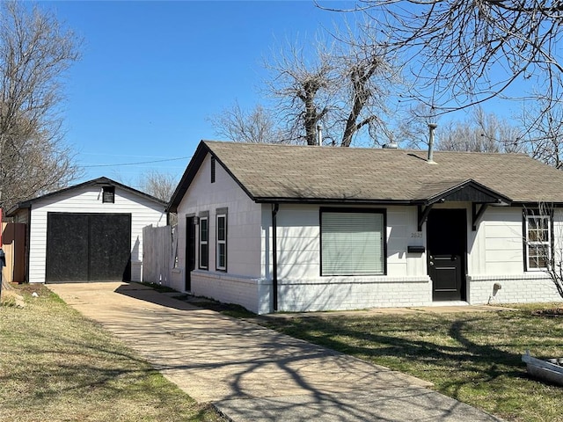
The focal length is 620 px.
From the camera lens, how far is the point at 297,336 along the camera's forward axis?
1059cm

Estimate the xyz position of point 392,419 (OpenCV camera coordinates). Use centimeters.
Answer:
(104, 195, 577)

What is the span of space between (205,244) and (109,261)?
7030 mm

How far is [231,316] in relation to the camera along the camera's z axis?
43.4ft

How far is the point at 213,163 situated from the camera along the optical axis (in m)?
17.1

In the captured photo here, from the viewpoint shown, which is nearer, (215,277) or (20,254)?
(215,277)

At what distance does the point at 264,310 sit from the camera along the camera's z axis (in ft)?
44.6

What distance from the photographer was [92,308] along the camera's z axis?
48.1ft

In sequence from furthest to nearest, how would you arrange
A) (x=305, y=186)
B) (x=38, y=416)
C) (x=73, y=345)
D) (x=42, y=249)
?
(x=42, y=249) > (x=305, y=186) > (x=73, y=345) > (x=38, y=416)

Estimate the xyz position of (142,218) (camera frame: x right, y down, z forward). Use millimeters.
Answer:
(-5307, 286, 23688)

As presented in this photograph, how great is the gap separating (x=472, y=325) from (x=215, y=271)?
7371mm

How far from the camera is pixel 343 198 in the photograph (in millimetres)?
13781

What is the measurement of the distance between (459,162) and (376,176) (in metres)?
3.88

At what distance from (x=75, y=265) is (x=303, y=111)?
1492 centimetres

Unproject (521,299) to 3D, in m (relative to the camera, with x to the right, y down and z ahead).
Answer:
(6.05, 2.23, 15.62)

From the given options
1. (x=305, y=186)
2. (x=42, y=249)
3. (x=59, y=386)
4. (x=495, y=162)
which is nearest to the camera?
(x=59, y=386)

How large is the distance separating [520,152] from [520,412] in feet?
60.5

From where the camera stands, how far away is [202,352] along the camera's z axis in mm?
9164

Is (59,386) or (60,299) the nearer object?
(59,386)

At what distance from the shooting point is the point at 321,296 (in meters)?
14.0

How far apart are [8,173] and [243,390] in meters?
22.2

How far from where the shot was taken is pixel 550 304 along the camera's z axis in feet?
50.5

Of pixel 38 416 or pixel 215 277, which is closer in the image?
pixel 38 416
